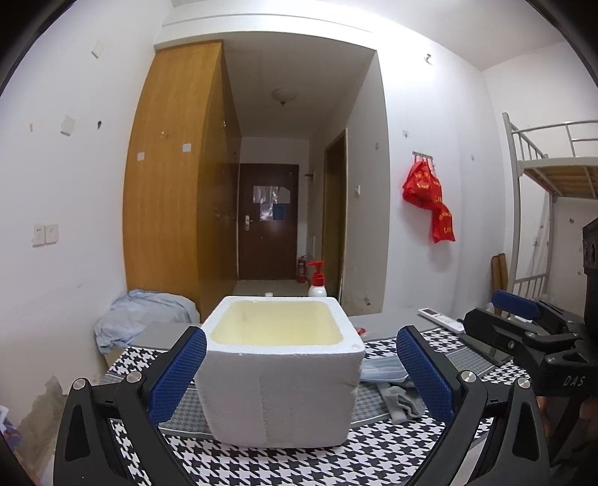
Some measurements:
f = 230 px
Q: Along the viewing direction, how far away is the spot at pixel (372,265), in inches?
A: About 68 inches from the camera.
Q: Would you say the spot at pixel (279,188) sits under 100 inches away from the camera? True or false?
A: False
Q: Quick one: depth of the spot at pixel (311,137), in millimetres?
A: 3627 millimetres or so.
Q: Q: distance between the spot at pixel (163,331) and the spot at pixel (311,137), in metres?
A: They're about 3.92 metres apart.
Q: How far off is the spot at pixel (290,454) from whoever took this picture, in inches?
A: Approximately 9 inches.
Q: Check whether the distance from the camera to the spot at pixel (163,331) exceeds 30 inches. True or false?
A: False
